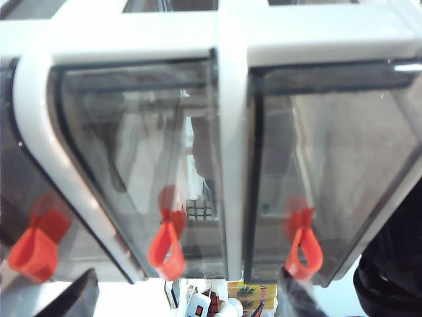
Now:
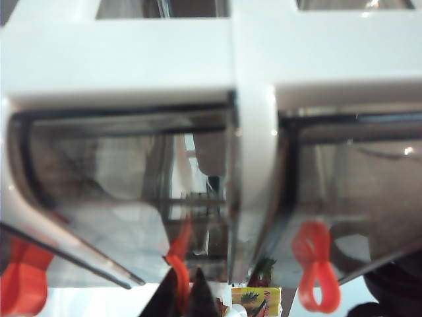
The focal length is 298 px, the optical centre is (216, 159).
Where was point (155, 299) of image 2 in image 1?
on the gripper
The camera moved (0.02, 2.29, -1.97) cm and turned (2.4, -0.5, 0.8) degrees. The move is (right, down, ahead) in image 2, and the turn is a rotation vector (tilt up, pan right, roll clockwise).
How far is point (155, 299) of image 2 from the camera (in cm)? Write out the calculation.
Same point in image 1: it moves with the camera, so can't triangulate
Depth by eye ≈ 8.1 cm
